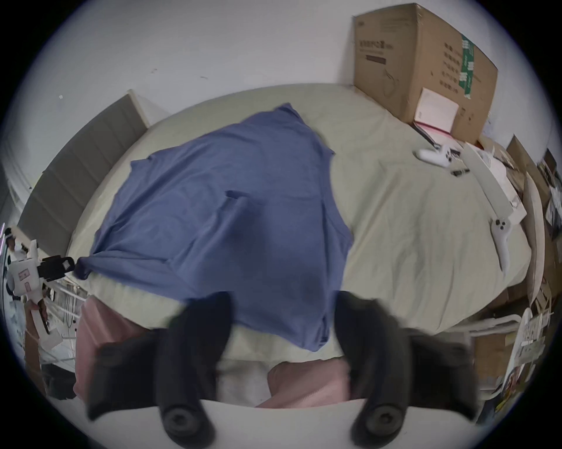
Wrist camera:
**Question:** So how much further back is point column 208, row 126 than point column 288, row 279, then in cm?
**Answer:** about 30.8 centimetres

**Question:** Point column 256, row 175 or point column 220, row 255: which one is farther away from the camera?
**Answer:** point column 256, row 175

**Question:** Point column 416, row 199 or point column 152, row 322, farther from camera?
**Answer:** point column 416, row 199

